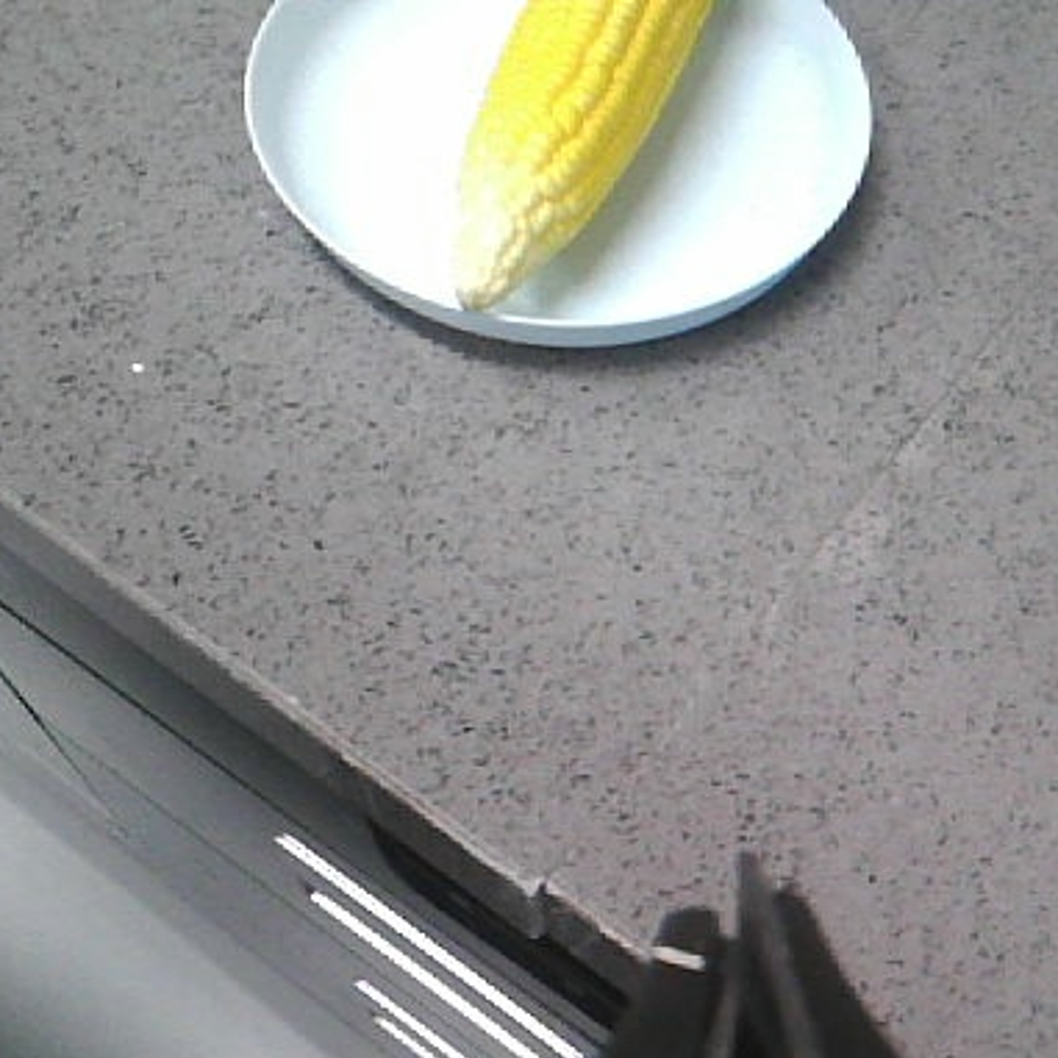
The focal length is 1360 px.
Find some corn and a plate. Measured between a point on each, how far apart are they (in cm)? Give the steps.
Corn: at (590, 68), depth ≈ 37.2 cm
Plate: at (367, 90), depth ≈ 42.3 cm
Difference across the image ≈ 7.4 cm
Depth difference = 42.3 - 37.2 = 5.1 cm
Straight-line distance = √(difference across the image² + depth difference²) = √(7.4² + 5.1²) = 9.0 cm
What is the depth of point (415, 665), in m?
0.336
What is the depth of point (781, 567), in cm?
36.1
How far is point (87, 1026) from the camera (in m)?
1.036
